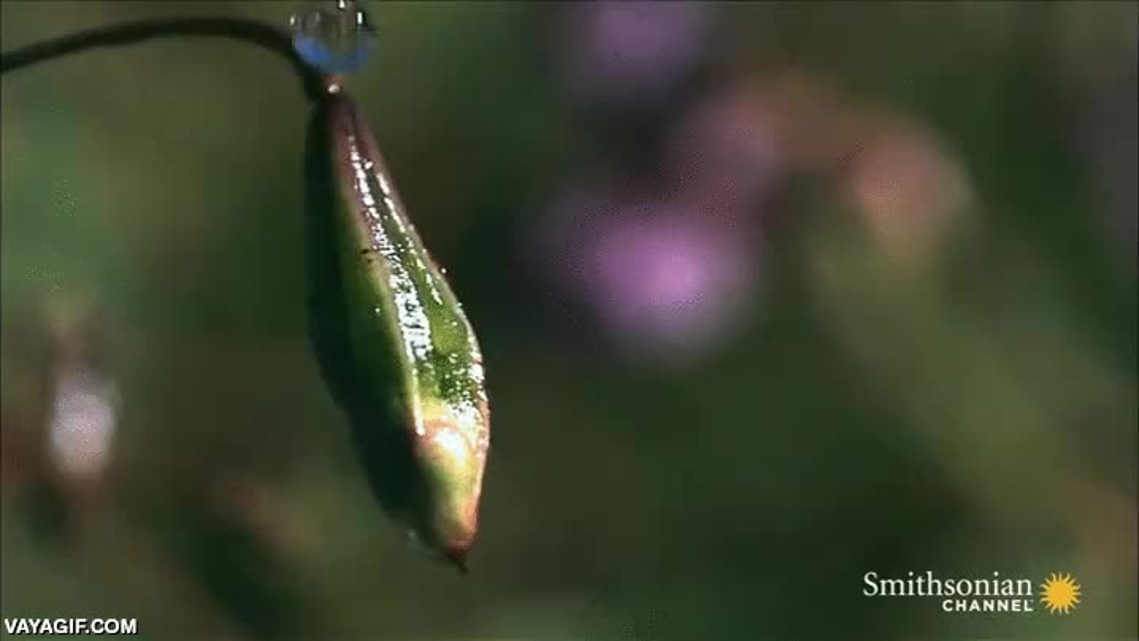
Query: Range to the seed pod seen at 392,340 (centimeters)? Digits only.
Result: 8.1
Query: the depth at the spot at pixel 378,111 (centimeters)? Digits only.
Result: 9.3
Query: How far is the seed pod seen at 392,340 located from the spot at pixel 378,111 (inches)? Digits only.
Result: 0.7
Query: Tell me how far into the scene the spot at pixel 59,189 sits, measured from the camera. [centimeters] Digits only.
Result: 9.2
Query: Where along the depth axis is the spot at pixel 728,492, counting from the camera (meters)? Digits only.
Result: 0.093
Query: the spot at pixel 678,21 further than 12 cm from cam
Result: No
